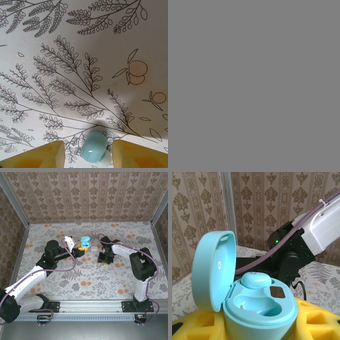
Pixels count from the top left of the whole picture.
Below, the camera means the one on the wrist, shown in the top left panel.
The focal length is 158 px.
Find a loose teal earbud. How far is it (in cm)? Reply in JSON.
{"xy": [94, 145], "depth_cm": 9.9}
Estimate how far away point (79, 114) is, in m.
0.10
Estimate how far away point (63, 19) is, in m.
0.08
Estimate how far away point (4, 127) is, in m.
0.13
